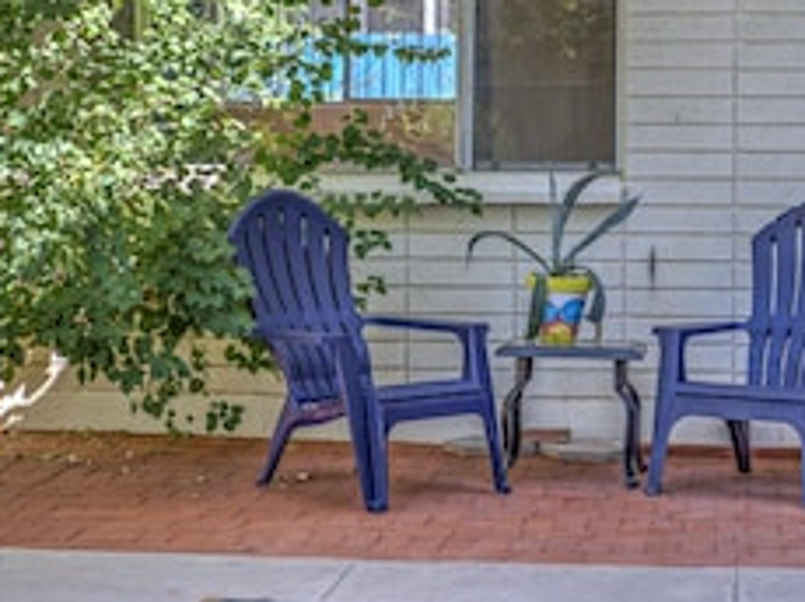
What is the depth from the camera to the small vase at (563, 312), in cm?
720.3
